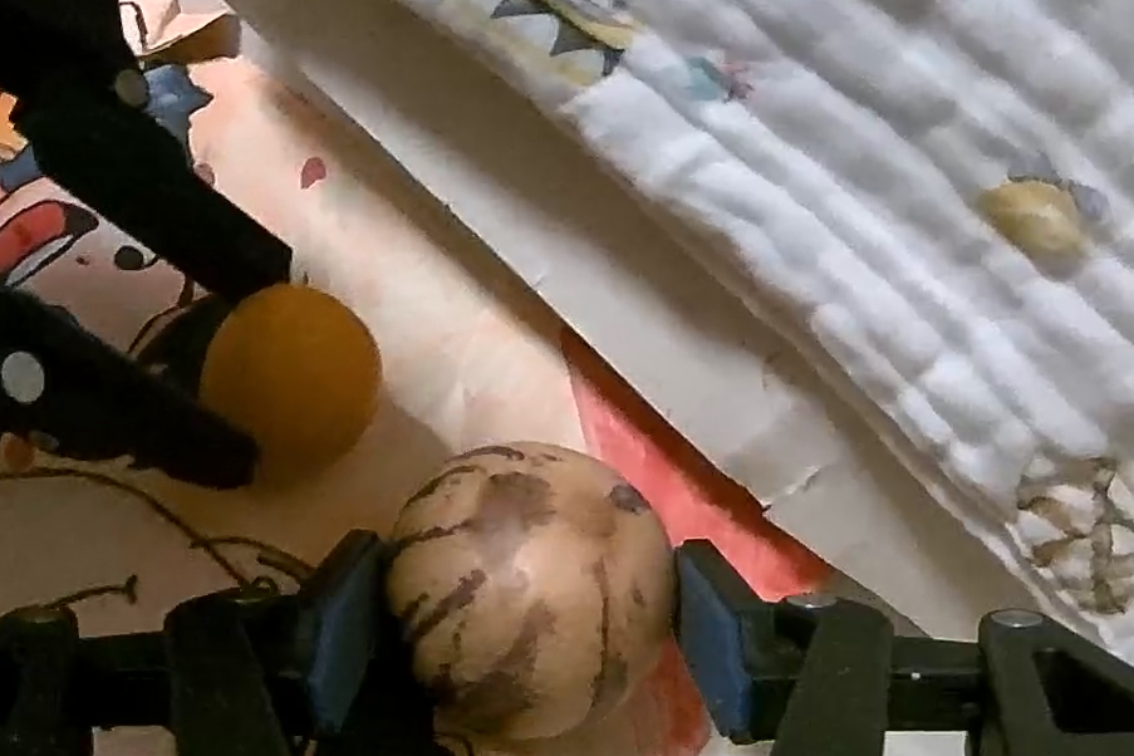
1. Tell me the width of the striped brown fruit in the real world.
Just about 4.2 cm.
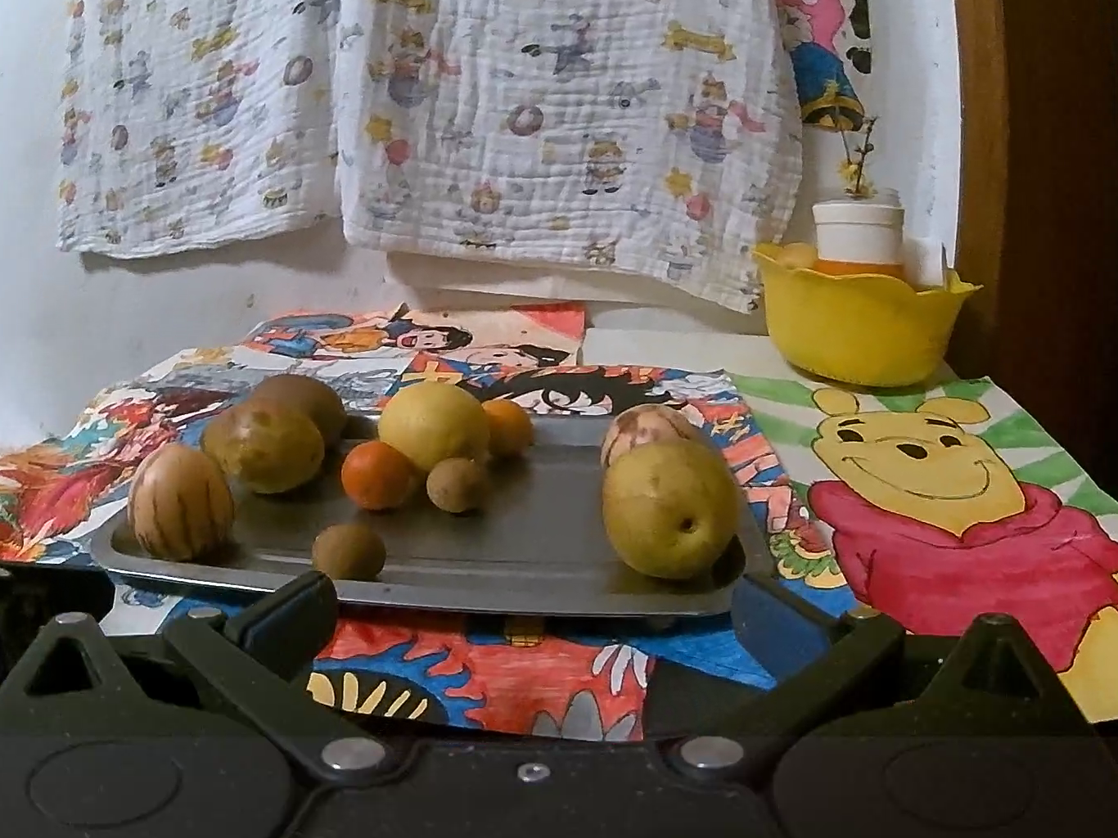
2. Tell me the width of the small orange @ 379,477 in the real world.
Just about 3.7 cm.
